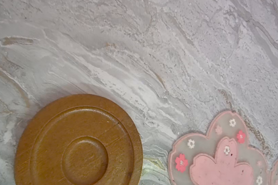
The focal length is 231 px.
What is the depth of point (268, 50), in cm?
30.6
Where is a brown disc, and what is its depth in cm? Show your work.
Pixel: (78, 161)
Endpoints: (14, 162), (142, 162)
Size in the image = 142 − 14 = 128 px
Physical size ≈ 10.8 cm
Depth = focal length × physical size ÷ size in the image = 231 × 10.8 ÷ 128 = 19.5 cm
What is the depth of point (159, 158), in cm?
24.0
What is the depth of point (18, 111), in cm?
18.7
